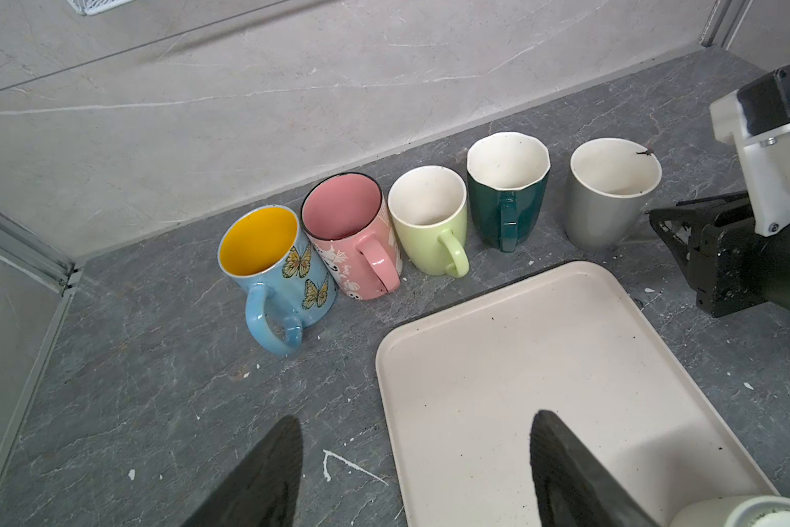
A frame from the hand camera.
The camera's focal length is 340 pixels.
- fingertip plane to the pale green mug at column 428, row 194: 31.5 centimeters.
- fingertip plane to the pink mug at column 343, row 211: 29.9 centimeters.
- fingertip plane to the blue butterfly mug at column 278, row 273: 21.6 centimeters.
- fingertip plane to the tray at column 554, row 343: 20.6 centimeters.
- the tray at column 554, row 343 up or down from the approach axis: Down.
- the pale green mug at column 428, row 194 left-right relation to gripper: Right.
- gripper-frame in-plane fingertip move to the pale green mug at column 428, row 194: 1.5 centimeters right, 4.3 centimeters down.
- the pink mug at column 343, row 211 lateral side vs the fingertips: Left.
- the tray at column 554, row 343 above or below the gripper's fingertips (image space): Above.
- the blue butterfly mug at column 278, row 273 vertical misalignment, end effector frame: 8.2 centimeters down.
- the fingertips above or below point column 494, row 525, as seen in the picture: Above.
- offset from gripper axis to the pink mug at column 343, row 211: 8.2 centimeters left, 5.6 centimeters down.
